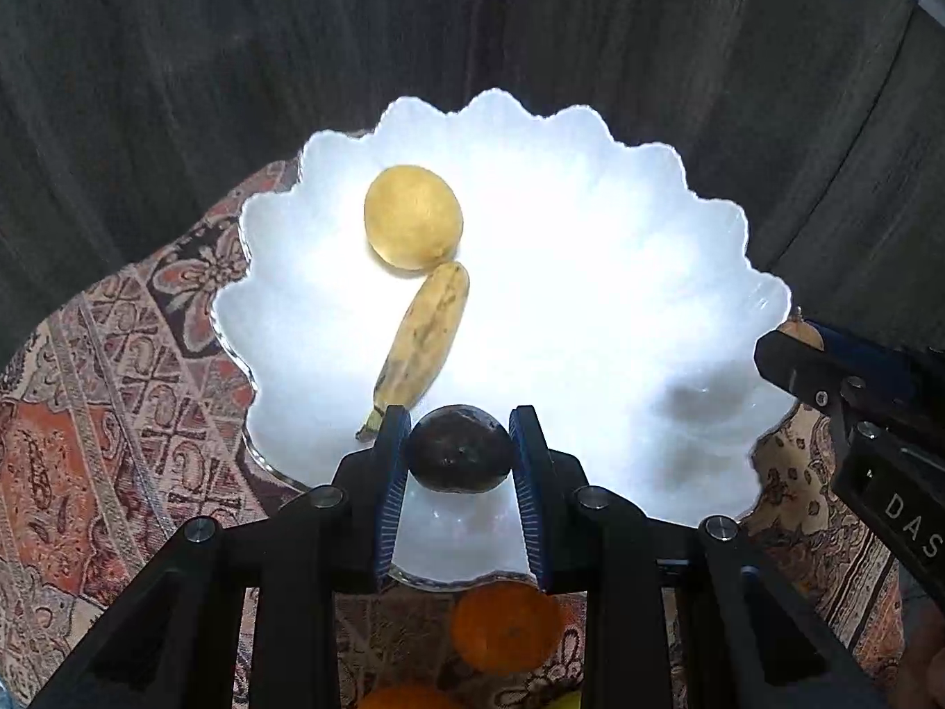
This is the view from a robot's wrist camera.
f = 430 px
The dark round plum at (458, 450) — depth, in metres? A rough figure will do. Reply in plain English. The dark round plum at (458, 450) appears at a camera distance of 0.10 metres.
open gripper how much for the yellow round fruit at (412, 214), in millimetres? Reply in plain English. The true width of the yellow round fruit at (412, 214) is 54 millimetres.
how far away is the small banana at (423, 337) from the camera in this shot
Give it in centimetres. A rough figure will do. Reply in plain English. The z-distance from the camera to the small banana at (423, 337) is 19 centimetres.
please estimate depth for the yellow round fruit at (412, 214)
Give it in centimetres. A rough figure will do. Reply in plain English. The camera sees the yellow round fruit at (412, 214) at a depth of 22 centimetres.
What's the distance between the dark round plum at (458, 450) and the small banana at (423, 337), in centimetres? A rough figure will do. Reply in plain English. The 3D distance between the dark round plum at (458, 450) and the small banana at (423, 337) comes to 10 centimetres.
